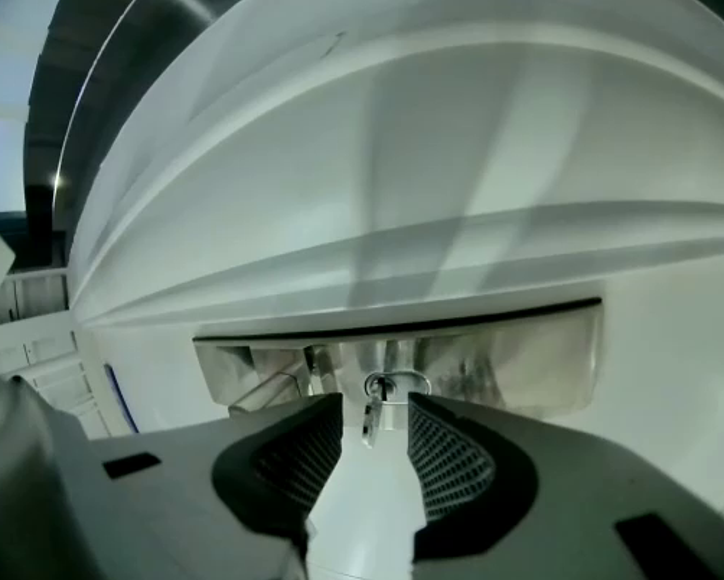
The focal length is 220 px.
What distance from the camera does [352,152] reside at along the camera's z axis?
0.074 meters

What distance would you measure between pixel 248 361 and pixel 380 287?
133mm

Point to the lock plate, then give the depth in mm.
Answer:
(530, 357), 97 mm

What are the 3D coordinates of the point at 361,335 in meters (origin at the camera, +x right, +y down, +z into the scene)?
(-0.001, 0.026, 0.125)

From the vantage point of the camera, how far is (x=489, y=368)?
104 millimetres

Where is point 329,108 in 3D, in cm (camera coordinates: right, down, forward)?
(-1.3, -6.9, 6.9)

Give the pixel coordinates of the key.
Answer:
[369,416]

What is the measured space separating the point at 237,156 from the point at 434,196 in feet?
0.294

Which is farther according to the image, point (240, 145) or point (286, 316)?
point (286, 316)

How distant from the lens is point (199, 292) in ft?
0.424

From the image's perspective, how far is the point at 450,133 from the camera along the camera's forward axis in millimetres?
63

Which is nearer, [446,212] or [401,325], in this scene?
[446,212]

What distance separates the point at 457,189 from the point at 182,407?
40.2 centimetres

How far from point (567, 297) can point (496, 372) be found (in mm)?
56

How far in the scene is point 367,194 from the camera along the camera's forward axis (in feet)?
0.261

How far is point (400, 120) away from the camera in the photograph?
65 millimetres

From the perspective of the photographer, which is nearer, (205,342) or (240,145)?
(240,145)

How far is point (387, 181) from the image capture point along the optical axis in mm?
76

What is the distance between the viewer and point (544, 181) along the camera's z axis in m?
0.060
